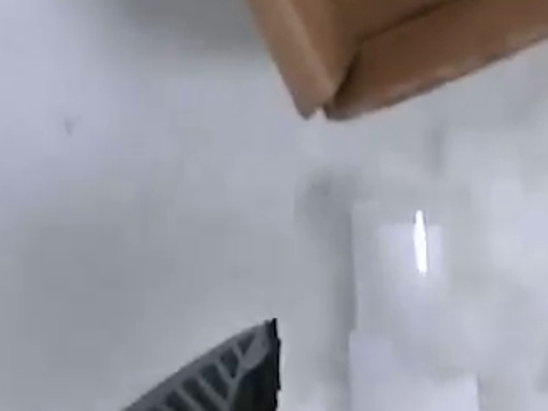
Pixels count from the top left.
Depth-wise, the spot at (195, 0) or the spot at (131, 325): which comes first?
the spot at (195, 0)

Measure the spot at (220, 180) to the spot at (543, 136), straight line.
approx. 0.059 m

Say the depth of the spot at (531, 173).
approx. 0.136 m

From the camera, how far is the spot at (220, 180)?
approx. 0.141 m

The spot at (195, 0) and the spot at (428, 347): distance?
approx. 0.080 m

